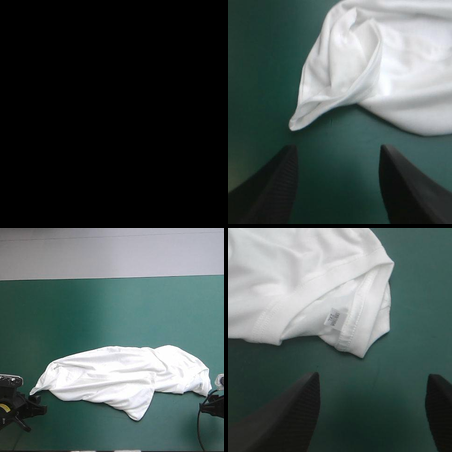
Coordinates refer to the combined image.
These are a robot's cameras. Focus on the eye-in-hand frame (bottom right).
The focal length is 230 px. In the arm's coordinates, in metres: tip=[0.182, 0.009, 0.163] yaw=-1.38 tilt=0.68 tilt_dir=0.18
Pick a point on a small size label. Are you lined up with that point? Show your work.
Small size label: at (330, 317)
Spot straight below the gripper: (369, 396)
Offset right in the picture ≈ -0.034 m
Offset up in the picture ≈ 0.058 m
Picture right, in the arm's axes = (cos(yaw), sin(yaw)) = (cos(-1.38), sin(-1.38)) = (0.190, -0.982)
Picture up, in the arm's axes = (-sin(yaw), cos(yaw)) = (0.982, 0.190)
Move = offset right × picture right + offset up × picture up = -0.034 × (0.190, -0.982) + 0.058 × (0.982, 0.190) = (0.050, 0.044) m
Target = tip + move = (0.182, 0.009) + (0.050, 0.044) = (0.232, 0.053) m
Distance to move = √(0.050² + 0.044²) = 0.067 m
Lined up (within 0.02 m)? 0.067 ≥ 0.02, so no
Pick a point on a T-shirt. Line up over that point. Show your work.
T-shirt: at (291, 274)
Spot straight below the gripper: (369, 396)
Offset right in the picture ≈ -0.080 m
Offset up in the picture ≈ 0.113 m
Picture right, in the arm's axes = (cos(yaw), sin(yaw)) = (cos(-1.38), sin(-1.38)) = (0.190, -0.982)
Picture up, in the arm's axes = (-sin(yaw), cos(yaw)) = (0.982, 0.190)
Move = offset right × picture right + offset up × picture up = -0.080 × (0.190, -0.982) + 0.113 × (0.982, 0.190) = (0.096, 0.100) m
Target = tip + move = (0.182, 0.009) + (0.096, 0.100) = (0.278, 0.109) m
Distance to move = √(0.096² + 0.100²) = 0.139 m
Already lined up (within 0.02 m)? 0.139 ≥ 0.02, so no
